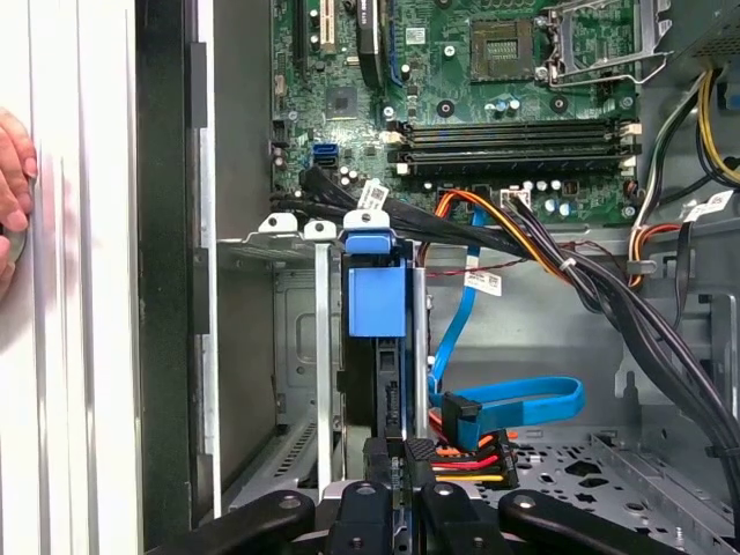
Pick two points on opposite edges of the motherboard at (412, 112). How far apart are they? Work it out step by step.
Physical span ≈ 24.6 cm
Endpoints: (273, 112), (636, 112)
Apparent span = 636 - 273 = 363 px
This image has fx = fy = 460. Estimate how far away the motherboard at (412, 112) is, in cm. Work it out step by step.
Distance from the camera = focal length × physical span / apparent span = 460 × 24.6 / 363 = 31.2 cm
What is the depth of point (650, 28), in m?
0.280
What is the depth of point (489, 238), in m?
0.261
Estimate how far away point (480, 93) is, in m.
0.311
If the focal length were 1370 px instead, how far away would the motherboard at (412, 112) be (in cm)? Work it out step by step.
Distance from the camera = focal length × physical span / apparent span = 1370 × 24.6 / 363 = 92.8 cm
